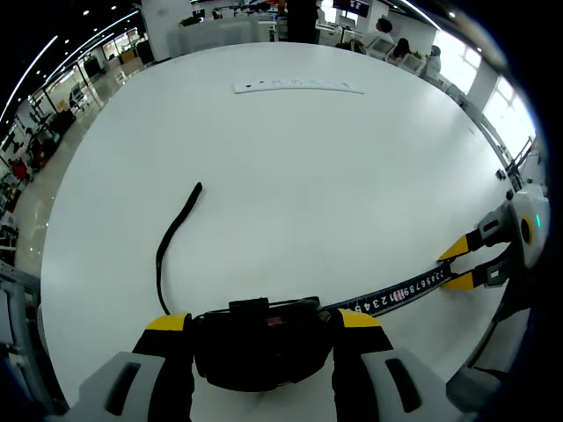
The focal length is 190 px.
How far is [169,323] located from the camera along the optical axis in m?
0.081

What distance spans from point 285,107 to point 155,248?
0.283m

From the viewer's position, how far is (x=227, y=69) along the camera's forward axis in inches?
14.32

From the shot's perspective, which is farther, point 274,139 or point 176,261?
point 274,139

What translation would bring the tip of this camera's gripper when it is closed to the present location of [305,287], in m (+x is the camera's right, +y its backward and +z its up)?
(0.029, -0.044, 0.001)

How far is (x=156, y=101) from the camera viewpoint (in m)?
0.306

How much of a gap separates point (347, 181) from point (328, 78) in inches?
13.36

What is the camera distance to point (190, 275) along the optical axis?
16.3 cm

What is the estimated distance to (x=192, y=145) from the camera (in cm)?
23.1

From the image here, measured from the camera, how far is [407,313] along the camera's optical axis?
143 mm

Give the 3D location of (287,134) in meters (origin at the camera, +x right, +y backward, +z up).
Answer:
(0.025, -0.238, 0.125)

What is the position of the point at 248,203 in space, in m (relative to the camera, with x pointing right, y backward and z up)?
(-0.022, -0.193, 0.021)

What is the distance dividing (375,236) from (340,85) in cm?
37.2

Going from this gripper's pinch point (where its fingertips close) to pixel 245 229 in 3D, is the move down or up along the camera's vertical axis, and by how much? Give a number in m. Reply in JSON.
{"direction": "up", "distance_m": 0.053}

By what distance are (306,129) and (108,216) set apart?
0.310 meters

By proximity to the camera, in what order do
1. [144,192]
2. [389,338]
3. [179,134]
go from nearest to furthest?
[389,338]
[144,192]
[179,134]

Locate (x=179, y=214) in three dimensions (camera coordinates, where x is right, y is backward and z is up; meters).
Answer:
(-0.096, -0.184, 0.010)

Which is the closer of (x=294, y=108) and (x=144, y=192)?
(x=144, y=192)

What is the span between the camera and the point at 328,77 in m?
0.343

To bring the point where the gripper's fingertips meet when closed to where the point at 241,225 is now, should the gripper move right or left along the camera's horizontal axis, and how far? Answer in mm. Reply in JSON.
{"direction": "left", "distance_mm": 31}

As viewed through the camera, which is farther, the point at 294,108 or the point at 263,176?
the point at 294,108

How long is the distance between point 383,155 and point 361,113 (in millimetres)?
112

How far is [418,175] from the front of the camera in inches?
8.61

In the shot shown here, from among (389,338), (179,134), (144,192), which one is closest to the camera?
(389,338)

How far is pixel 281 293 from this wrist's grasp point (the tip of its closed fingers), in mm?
43

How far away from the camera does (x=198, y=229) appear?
18.2 centimetres

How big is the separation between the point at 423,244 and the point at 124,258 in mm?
362
